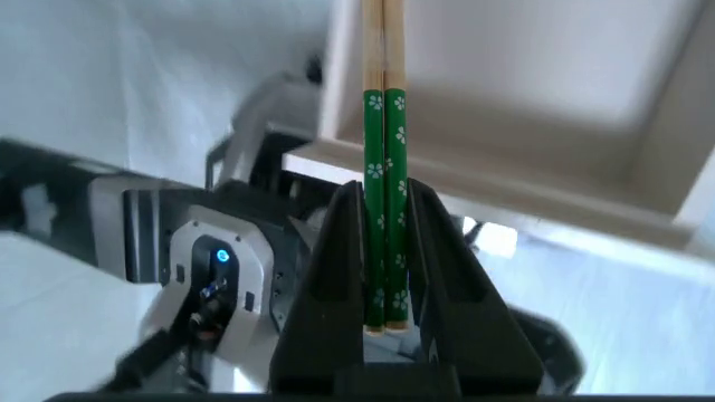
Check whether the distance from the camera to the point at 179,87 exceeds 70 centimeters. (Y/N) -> Y
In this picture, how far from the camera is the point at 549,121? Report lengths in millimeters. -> Roughly 434 millimeters from the viewpoint.
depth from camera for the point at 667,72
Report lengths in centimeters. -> The camera is 37.1 centimeters from the point at 667,72.
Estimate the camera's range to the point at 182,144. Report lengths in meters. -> It's roughly 1.111 meters from the lens.
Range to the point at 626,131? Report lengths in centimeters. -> The point at 626,131 sits about 40.9 centimeters away.
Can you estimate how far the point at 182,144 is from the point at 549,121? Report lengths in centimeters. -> Roughly 101.9 centimeters.
